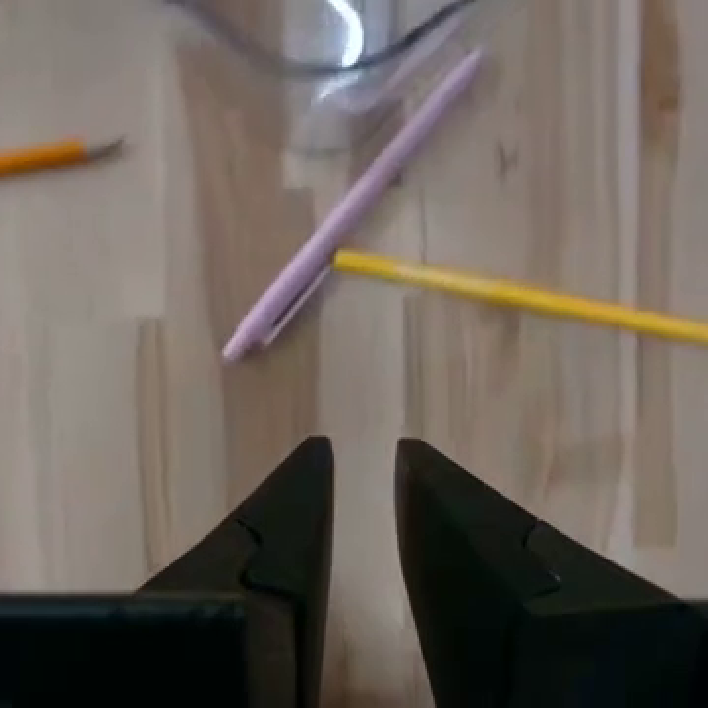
Which of these is nearer to the robot's fingertips: the orange pencil near (50, 156) or the yellow pencil near (364, 264)? Answer in a sentence. Answer: The yellow pencil is closer.
Estimate the left/right move needed to align the gripper with the pale lilac pen near (303, 274). Use inches. Tell me briefly. Answer: 0.6 inches to the left, roughly.
What depth does the camera see the pale lilac pen near (303, 274) at? Use inches. Tell me briefly. Answer: Depth: 9.3 inches.
